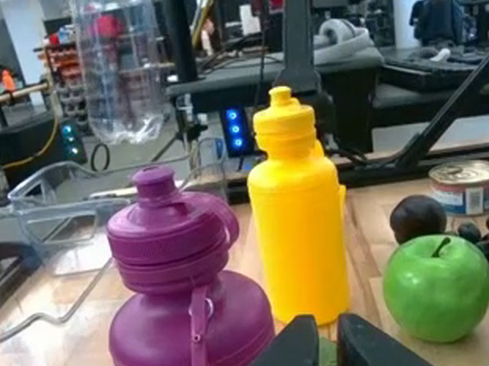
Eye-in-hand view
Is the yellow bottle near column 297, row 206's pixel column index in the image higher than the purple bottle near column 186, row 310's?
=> Yes.
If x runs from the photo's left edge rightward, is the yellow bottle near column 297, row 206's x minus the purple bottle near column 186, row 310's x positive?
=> Yes.
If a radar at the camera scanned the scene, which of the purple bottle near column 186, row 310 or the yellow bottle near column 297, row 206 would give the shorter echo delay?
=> The purple bottle.
